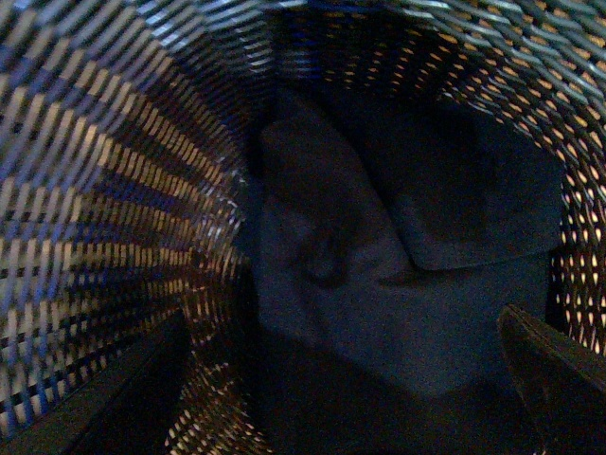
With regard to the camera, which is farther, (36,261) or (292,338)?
(292,338)

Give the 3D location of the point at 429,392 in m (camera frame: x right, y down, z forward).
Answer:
(0.075, 0.096, 0.223)

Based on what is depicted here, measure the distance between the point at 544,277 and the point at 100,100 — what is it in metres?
0.284

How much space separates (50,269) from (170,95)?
0.417ft

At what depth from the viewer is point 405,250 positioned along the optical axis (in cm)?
23.2

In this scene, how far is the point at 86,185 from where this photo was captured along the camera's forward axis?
211mm

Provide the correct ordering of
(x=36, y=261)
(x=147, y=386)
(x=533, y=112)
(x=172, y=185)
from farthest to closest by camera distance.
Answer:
(x=172, y=185) → (x=533, y=112) → (x=36, y=261) → (x=147, y=386)

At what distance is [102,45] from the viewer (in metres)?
0.183

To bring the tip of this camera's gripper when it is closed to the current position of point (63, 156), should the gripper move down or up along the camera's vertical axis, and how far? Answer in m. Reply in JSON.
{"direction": "up", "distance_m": 0.061}

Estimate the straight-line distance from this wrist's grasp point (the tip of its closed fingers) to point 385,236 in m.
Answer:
0.139

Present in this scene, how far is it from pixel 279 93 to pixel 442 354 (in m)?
0.218

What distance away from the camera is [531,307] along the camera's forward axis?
23.5 cm

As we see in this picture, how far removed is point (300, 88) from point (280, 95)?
0.054 feet

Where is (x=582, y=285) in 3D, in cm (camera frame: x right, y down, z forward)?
(16.9, 3.3, 22.6)

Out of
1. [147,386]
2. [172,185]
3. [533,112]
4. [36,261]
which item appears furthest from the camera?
[172,185]

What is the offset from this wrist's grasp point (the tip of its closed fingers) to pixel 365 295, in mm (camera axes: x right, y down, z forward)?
(31, 18, 138)

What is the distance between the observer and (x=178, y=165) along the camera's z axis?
28.4cm

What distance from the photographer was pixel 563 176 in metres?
0.238

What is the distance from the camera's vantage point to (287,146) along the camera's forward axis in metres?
0.269

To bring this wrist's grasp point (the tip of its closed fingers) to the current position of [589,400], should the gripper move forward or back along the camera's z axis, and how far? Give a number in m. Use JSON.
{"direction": "back", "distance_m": 0.028}

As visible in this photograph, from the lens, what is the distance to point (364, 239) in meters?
0.235

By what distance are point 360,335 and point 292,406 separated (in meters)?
0.081

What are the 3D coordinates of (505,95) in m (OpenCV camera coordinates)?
(0.129, -0.087, 0.239)

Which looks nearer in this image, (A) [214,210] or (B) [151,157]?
(B) [151,157]

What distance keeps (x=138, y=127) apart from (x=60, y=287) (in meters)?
0.104

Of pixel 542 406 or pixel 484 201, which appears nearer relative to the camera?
pixel 542 406

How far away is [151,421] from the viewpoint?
0.269 ft
